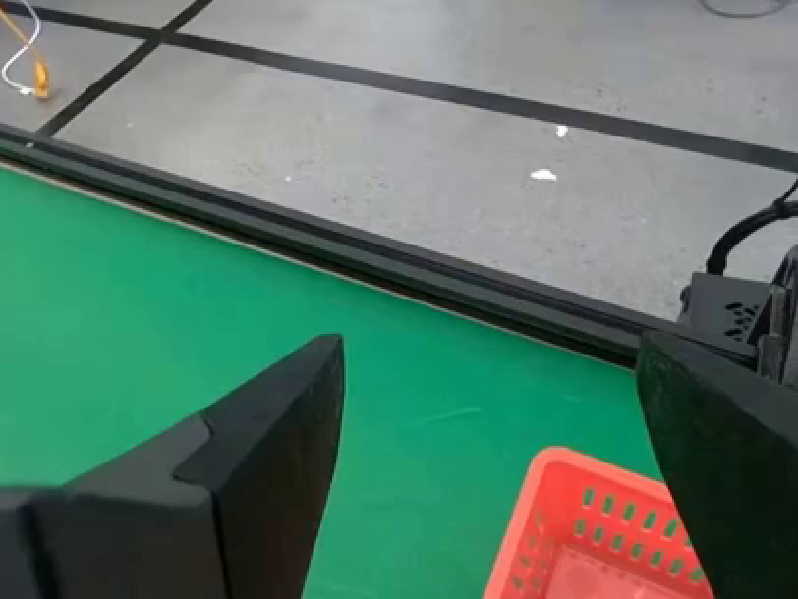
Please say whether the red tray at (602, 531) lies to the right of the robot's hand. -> Yes
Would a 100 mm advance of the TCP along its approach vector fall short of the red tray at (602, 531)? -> No
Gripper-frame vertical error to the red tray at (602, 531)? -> Down 118 mm
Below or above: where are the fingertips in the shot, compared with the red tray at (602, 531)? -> Above
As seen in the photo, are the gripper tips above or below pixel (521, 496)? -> Above
